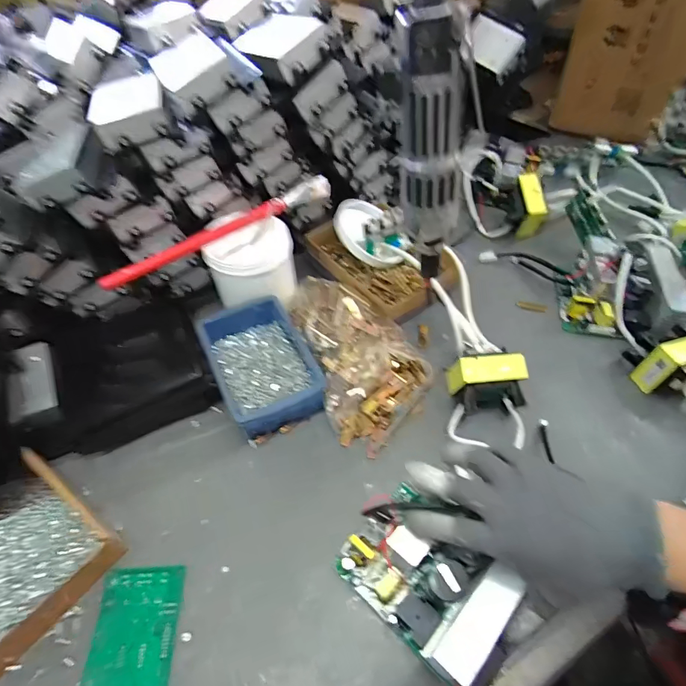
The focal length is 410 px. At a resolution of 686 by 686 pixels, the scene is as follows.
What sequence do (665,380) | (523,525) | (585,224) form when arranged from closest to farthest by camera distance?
(523,525) → (665,380) → (585,224)

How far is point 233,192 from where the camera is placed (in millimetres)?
500

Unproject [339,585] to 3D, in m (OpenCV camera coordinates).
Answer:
(-0.003, 0.200, 0.330)

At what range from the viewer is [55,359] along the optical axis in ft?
1.518

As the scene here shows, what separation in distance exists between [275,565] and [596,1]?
0.921 m

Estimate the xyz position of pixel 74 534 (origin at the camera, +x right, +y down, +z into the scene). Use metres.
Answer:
(-0.231, 0.166, 0.356)

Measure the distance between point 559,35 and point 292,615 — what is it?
1196 millimetres

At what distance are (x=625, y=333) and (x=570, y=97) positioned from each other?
0.553 metres

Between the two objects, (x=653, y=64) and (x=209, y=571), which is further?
(x=653, y=64)

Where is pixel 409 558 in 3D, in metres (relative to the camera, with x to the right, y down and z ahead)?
(0.050, 0.161, 0.298)

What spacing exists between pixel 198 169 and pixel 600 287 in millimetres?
484

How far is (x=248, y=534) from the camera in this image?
36.4cm

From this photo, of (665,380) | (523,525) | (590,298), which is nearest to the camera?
(523,525)

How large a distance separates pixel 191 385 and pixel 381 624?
11.11 inches

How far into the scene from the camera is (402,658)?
299 millimetres

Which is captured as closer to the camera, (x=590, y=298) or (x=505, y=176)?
(x=590, y=298)

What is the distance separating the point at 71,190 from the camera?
0.406 m

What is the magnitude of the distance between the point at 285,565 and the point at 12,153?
1.690ft

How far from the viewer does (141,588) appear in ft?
1.102

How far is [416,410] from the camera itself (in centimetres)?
43.1

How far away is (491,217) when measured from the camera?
61.2cm

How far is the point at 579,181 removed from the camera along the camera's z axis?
0.685m
